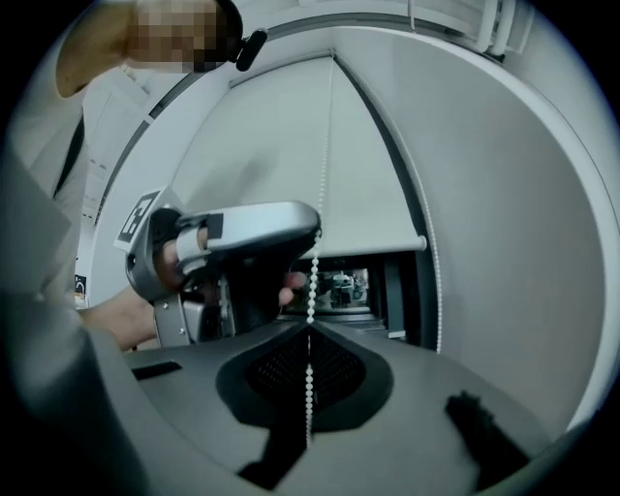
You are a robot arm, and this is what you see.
the surface at (186,256) vs the surface at (351,163) nearer:
the surface at (186,256)
distance camera to the surface at (335,169):
10.5 inches
the surface at (307,155) depth (from camera):
10.9 inches
